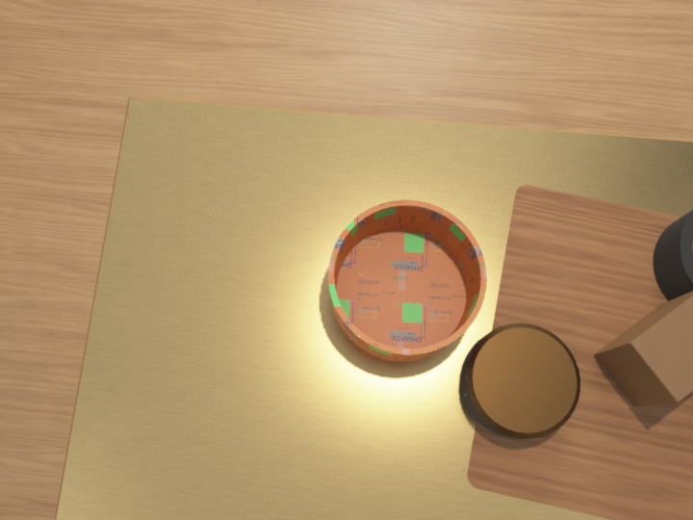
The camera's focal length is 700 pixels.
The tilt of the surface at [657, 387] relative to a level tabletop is 90°.
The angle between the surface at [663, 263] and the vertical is 0°.
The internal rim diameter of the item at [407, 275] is 11 cm.
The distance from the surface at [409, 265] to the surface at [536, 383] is 14 cm.
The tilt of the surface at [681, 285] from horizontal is 90°.
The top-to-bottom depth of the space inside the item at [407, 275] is 6 cm.
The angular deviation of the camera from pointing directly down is 14°.
